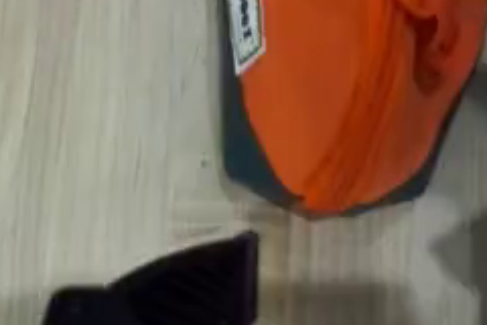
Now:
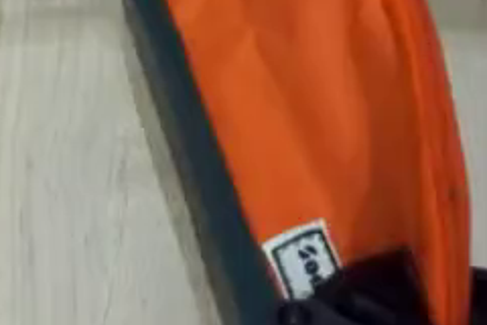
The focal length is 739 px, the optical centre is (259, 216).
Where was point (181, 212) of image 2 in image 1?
out of view
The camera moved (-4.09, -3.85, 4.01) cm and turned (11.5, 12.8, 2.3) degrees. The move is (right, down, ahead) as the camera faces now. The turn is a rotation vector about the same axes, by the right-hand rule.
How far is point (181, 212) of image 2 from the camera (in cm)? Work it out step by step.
In image 1: out of view, so can't triangulate
Estimated depth ~ 27.1 cm
